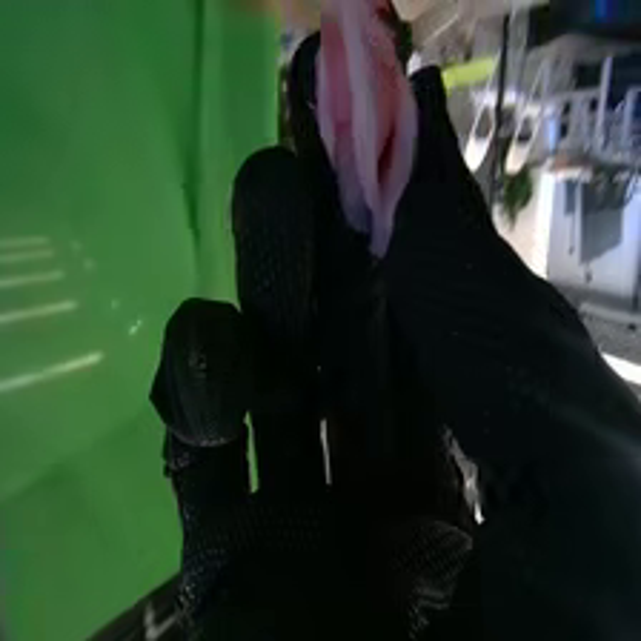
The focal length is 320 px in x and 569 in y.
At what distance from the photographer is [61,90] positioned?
0.807 m

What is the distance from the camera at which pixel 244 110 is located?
1.221 meters

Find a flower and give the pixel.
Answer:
(367, 121)

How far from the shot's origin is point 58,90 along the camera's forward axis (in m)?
0.803

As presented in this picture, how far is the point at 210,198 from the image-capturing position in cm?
115.4

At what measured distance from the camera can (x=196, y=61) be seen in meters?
1.062

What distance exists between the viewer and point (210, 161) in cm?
113.6
